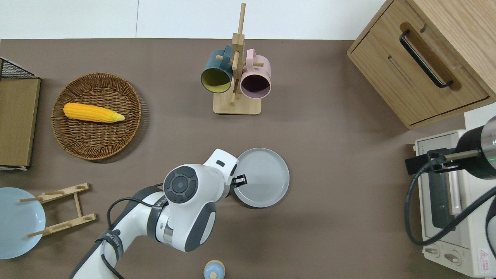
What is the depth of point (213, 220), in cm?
56.4
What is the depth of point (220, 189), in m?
0.60
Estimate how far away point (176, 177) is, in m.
0.51
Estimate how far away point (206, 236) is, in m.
0.56
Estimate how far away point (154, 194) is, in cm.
56.8
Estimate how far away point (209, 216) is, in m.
0.54
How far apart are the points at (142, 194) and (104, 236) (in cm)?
10.5
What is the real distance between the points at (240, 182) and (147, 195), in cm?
26.8
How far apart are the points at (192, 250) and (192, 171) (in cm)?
16.4
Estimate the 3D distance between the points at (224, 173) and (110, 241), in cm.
26.5
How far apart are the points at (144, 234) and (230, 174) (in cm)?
22.0
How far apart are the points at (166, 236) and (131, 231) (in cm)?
7.0
